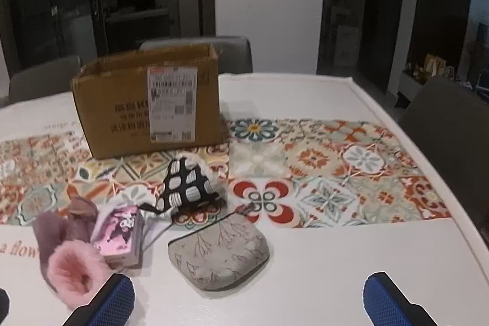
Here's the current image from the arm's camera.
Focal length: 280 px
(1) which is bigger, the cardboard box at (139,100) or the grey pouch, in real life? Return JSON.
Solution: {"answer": "cardboard box"}
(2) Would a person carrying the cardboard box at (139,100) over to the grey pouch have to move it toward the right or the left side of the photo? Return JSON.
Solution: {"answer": "right"}
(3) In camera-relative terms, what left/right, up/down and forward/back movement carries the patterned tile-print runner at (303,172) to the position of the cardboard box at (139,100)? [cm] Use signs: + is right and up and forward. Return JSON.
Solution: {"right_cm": -24.5, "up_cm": 10.7, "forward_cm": -3.0}
